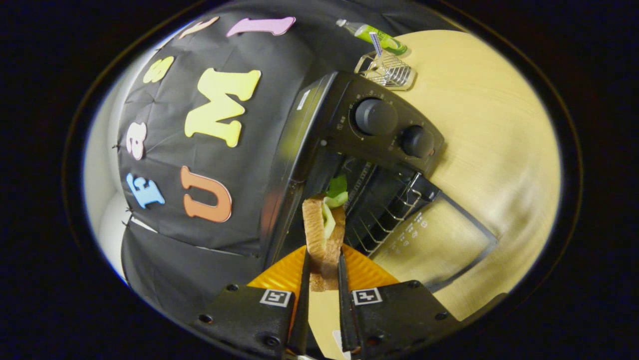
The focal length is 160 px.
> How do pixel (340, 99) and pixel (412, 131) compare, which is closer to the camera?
pixel (340, 99)
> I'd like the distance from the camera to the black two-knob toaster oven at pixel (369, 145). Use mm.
141 millimeters
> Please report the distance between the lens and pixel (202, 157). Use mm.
526 millimeters
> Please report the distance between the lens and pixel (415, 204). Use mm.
194 millimeters
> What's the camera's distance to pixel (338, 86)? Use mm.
107 millimeters
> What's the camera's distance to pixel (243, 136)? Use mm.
533 millimeters
